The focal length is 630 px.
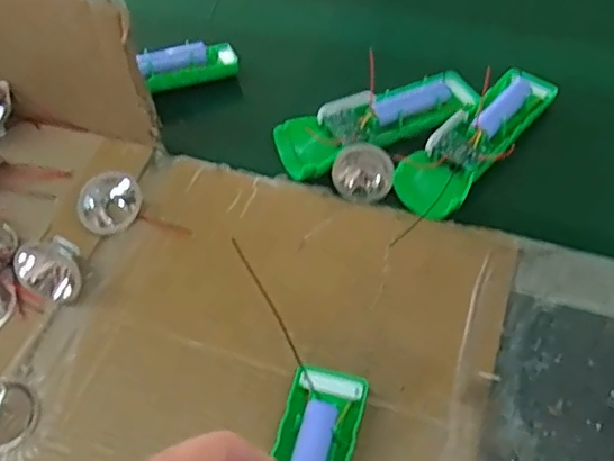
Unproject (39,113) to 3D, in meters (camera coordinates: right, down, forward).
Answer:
(-0.199, -0.088, 0.474)

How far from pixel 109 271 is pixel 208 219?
0.074 m

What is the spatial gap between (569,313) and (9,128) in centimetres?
41.5

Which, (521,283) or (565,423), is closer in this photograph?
(565,423)

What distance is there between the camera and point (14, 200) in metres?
0.442

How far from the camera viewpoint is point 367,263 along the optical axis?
420 mm

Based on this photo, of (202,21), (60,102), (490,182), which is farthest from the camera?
(202,21)

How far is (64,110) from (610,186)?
0.469 metres

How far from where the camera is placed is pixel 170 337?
398mm

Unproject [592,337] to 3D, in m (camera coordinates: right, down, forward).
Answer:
(0.169, 0.064, 0.377)

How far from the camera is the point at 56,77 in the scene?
0.437m

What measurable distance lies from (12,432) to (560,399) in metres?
0.313

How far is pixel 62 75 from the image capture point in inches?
17.08

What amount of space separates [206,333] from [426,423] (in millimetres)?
145

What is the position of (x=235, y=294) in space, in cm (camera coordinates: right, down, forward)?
(-4.6, 4.1, 41.2)

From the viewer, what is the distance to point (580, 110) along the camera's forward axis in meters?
0.602

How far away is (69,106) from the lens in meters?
0.457

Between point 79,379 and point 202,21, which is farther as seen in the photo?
point 202,21

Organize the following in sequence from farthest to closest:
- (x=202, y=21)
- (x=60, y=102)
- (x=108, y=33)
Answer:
(x=202, y=21)
(x=60, y=102)
(x=108, y=33)

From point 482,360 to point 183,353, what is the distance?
0.181 m

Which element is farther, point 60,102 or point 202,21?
point 202,21

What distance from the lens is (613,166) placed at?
577 millimetres

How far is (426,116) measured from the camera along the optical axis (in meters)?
0.463
